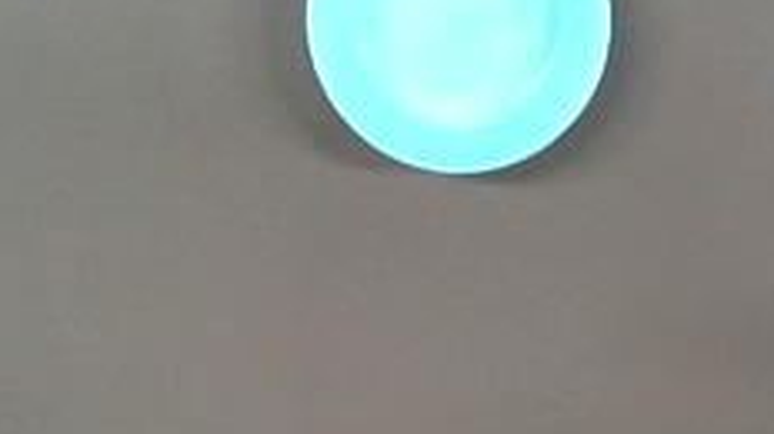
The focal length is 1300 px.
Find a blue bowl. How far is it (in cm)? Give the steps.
Location: (455, 1)
Edges: (308, 18), (608, 18)
Apparent size = 608 − 308 = 300 px
Physical size ≈ 12.0 cm
Distance from the camera = focal length × physical size ÷ apparent size = 1300 × 12.0 ÷ 300 = 52.0 cm
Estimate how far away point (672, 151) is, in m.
0.568
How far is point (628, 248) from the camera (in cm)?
57.7
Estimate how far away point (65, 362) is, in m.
0.577
